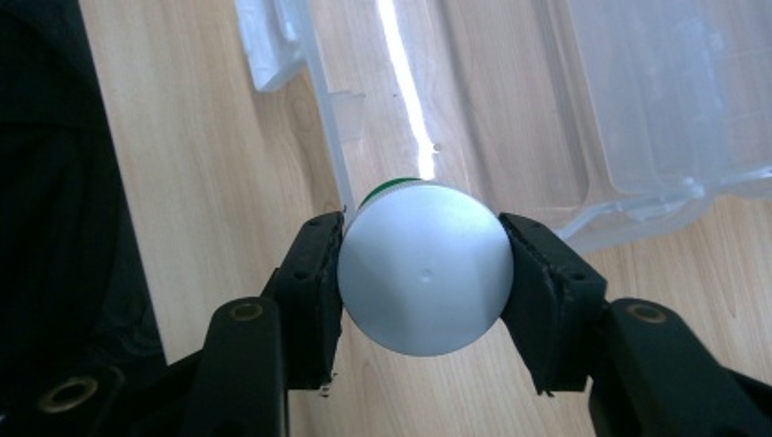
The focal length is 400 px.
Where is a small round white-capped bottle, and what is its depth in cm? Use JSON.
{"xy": [423, 268], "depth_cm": 8.5}
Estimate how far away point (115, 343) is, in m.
0.394
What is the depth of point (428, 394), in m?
0.285
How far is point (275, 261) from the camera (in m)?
0.279
